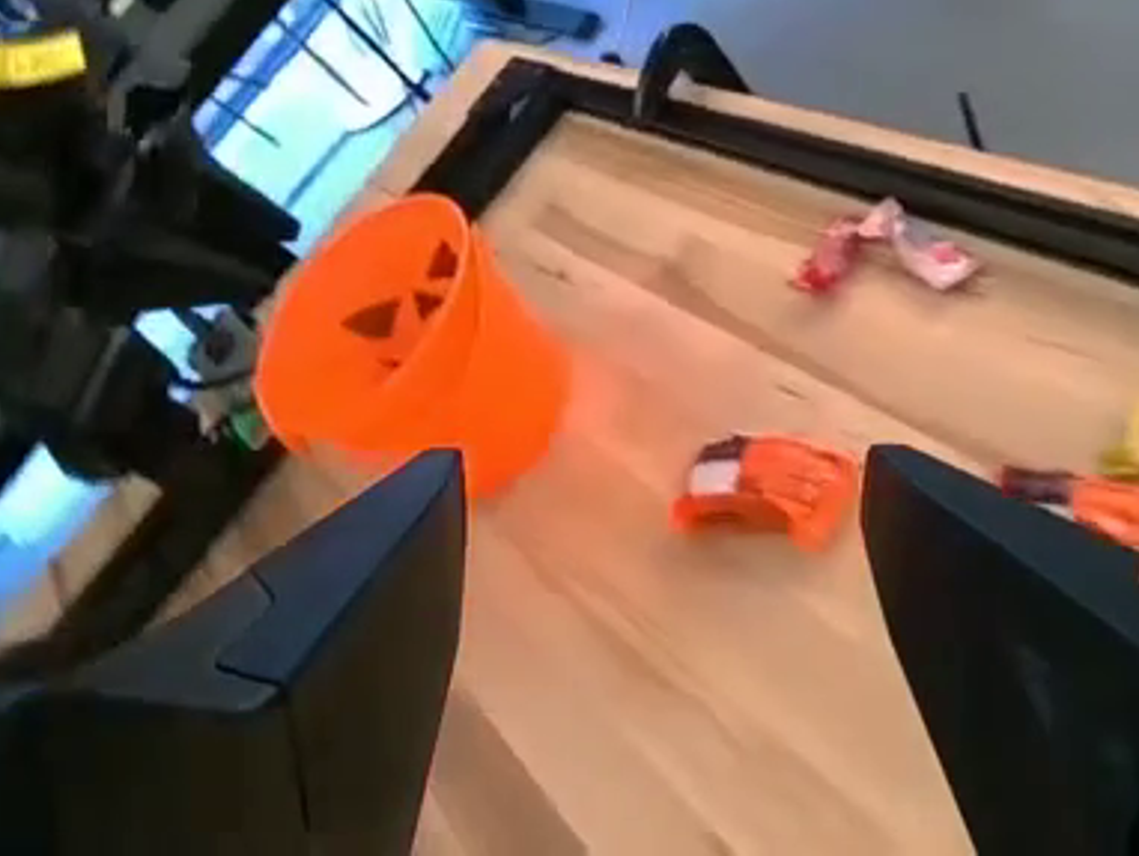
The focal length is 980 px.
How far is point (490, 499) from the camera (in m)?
0.54
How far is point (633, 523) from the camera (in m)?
0.47
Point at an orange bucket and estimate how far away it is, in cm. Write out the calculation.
Pixel: (398, 275)
Opposite edges: (318, 252), (490, 491)
Span in the image = √((490 − 318)² + (491 − 252)²) = 294 px
Actual span ≈ 17.0 cm
Distance from the camera = focal length × actual span ÷ span in the image = 980 × 17.0 ÷ 294 = 56.7 cm
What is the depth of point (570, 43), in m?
2.56
